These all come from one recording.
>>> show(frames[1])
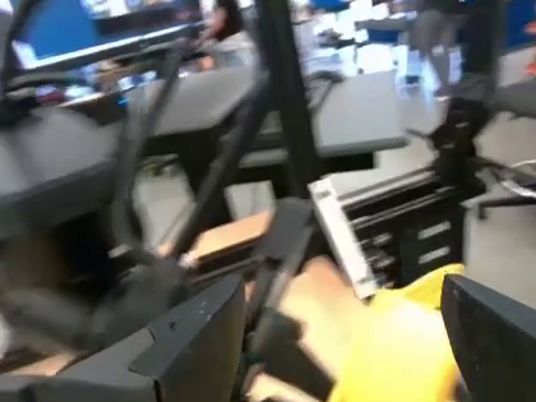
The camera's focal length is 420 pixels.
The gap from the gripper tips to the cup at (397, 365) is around 8.1 centimeters.
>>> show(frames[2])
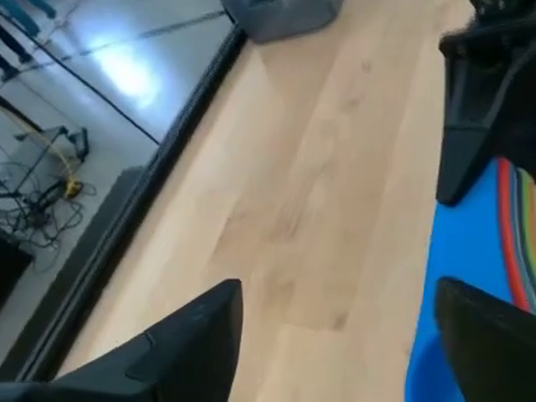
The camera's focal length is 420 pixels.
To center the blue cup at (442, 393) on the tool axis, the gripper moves 4.3 centimeters to the right and 5.9 centimeters down.
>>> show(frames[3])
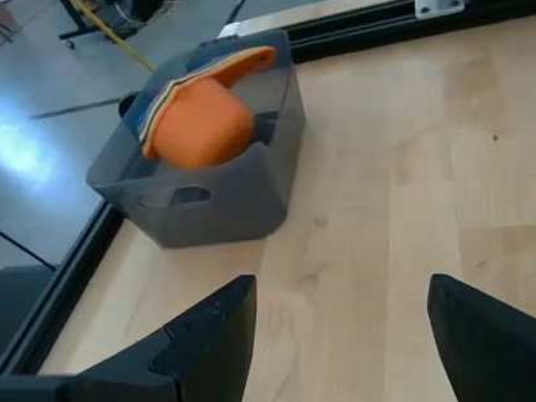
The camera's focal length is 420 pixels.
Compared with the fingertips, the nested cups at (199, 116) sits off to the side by 9.4 centimeters to the left.
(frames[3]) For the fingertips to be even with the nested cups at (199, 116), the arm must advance 24.3 centimeters.
